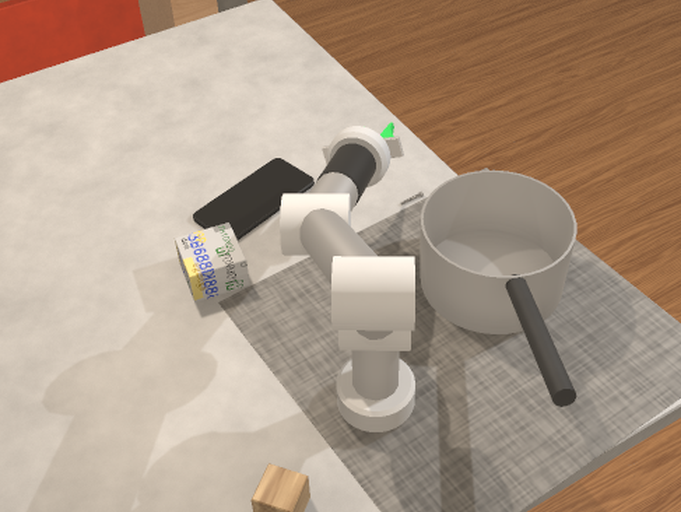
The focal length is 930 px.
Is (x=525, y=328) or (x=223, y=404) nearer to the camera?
(x=525, y=328)

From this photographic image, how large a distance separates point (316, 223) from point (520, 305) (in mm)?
223

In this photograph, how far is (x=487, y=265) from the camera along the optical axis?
1.097m

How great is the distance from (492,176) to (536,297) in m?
0.164

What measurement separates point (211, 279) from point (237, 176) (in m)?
0.213

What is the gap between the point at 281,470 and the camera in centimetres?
87.5

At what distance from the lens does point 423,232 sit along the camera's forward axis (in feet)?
3.316

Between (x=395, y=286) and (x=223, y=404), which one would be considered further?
(x=223, y=404)

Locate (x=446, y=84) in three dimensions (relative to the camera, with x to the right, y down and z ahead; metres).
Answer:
(0.338, -0.544, 2.921)

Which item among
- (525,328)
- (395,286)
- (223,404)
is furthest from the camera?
(223,404)

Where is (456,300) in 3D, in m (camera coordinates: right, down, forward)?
(0.126, 0.048, 1.010)

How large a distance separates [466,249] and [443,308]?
0.355 ft

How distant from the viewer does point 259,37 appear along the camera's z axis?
1462 mm

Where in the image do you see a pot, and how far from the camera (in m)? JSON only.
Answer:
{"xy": [499, 242], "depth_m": 1.122}

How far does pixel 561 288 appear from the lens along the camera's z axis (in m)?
1.032

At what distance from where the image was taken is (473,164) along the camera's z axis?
2649 mm

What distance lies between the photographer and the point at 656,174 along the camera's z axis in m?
2.595

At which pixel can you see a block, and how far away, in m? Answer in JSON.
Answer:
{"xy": [281, 498], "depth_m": 0.855}

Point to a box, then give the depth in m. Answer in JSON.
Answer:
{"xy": [213, 262], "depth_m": 1.059}

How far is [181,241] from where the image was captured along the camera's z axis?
3.556ft

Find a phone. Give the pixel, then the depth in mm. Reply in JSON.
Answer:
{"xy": [255, 197], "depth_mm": 1186}
